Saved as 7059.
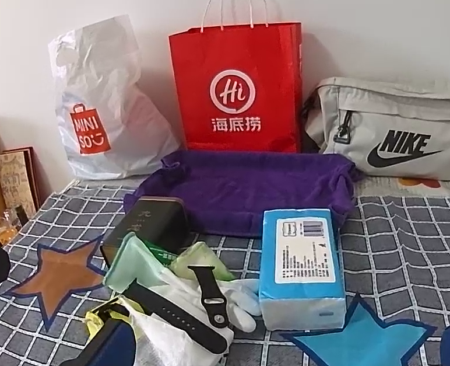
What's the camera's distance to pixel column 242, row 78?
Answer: Roughly 637 mm.
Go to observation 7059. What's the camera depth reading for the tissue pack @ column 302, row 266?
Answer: Roughly 377 mm.
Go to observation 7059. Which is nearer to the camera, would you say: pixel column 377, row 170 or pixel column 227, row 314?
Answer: Pixel column 227, row 314.
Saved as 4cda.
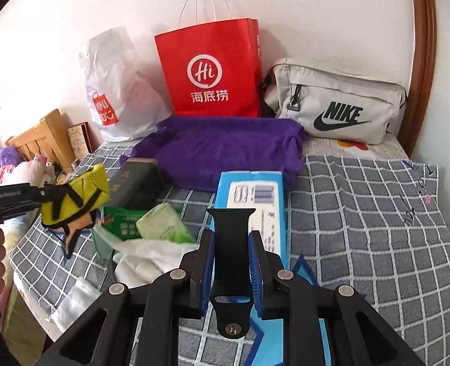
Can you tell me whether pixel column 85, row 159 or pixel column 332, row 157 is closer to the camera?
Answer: Pixel column 332, row 157.
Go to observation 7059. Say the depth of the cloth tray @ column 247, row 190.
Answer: Roughly 632 mm.
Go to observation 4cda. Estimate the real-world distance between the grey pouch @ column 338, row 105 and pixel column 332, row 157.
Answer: Roughly 117 mm.
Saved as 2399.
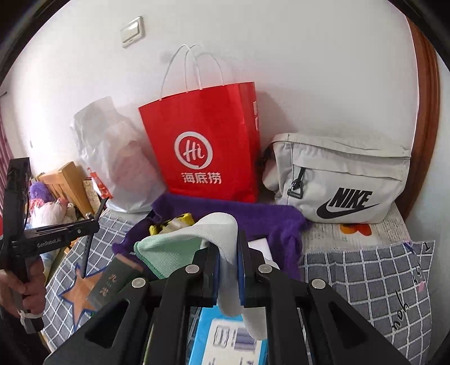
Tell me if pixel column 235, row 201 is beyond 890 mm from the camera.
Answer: No.
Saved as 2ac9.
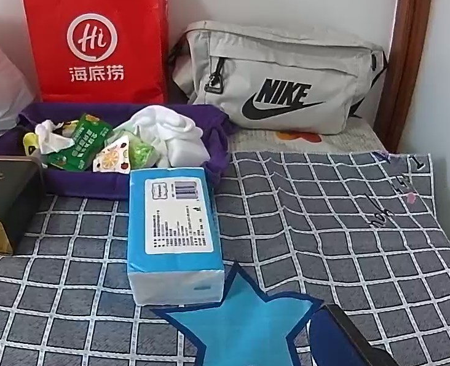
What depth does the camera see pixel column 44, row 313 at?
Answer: Roughly 331 mm.
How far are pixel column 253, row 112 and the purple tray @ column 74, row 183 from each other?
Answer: Roughly 322 mm.
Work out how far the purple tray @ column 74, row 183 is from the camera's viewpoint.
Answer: Roughly 464 mm.
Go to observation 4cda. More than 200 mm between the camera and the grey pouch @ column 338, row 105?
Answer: Yes.
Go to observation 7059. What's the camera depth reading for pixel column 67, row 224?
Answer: Roughly 620 mm.
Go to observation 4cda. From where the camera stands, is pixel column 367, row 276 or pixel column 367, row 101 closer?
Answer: Pixel column 367, row 276.
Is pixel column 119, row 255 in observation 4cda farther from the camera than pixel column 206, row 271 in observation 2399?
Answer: Yes.
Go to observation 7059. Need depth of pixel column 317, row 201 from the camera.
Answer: Roughly 576 mm.
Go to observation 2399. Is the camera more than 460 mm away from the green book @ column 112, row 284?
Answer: No.
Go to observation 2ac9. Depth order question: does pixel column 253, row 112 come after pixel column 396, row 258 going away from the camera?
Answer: Yes.
